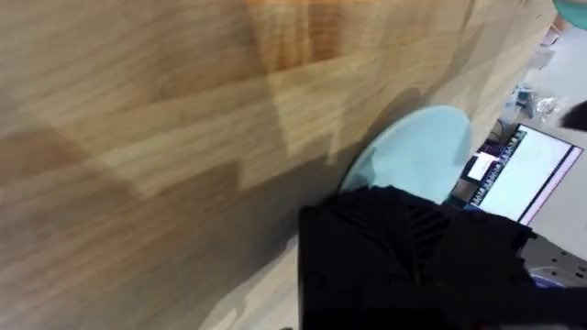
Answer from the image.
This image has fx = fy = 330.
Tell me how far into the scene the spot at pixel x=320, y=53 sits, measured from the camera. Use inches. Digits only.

4.5

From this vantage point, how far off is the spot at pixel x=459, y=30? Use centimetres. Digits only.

22.7

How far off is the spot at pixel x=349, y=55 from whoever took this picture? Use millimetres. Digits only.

130

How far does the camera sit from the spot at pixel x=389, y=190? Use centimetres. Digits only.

18.1

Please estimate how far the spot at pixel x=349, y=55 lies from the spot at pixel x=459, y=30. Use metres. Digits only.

0.142

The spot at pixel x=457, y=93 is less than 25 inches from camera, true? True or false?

True.

